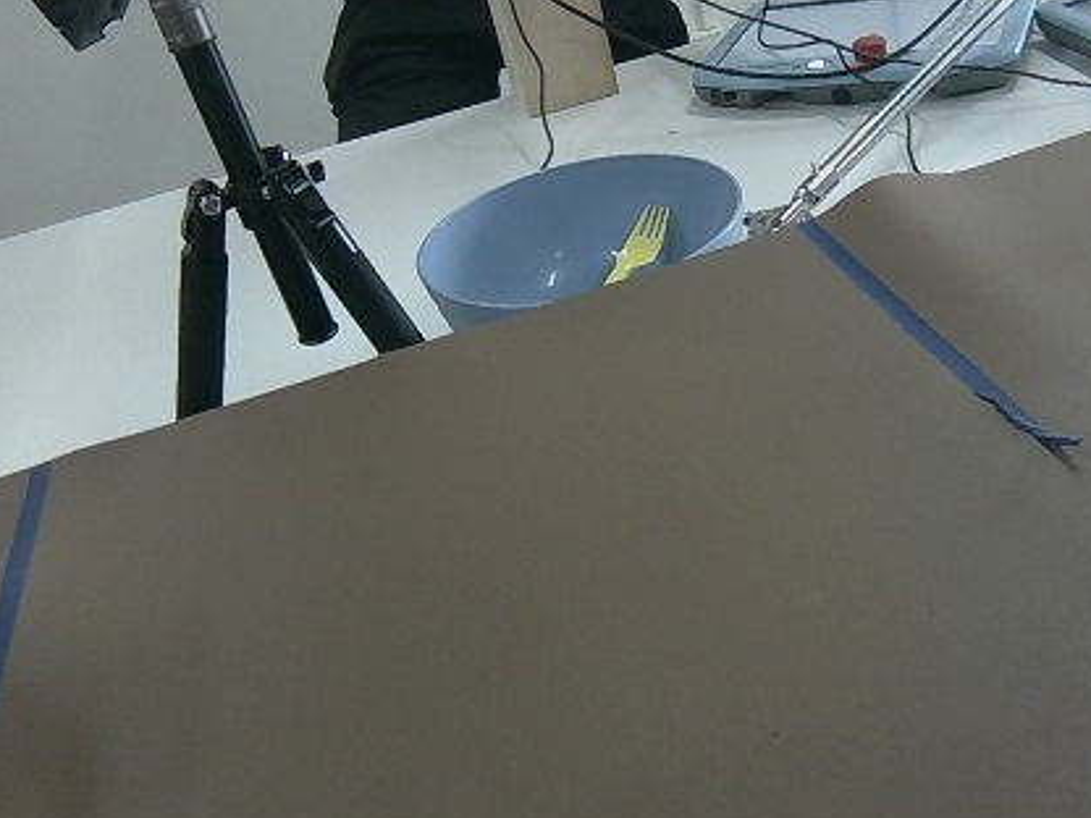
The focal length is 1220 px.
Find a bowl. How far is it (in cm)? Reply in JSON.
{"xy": [528, 247], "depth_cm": 77.7}
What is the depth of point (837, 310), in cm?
56.5
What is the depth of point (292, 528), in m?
0.499
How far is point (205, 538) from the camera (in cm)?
50.3
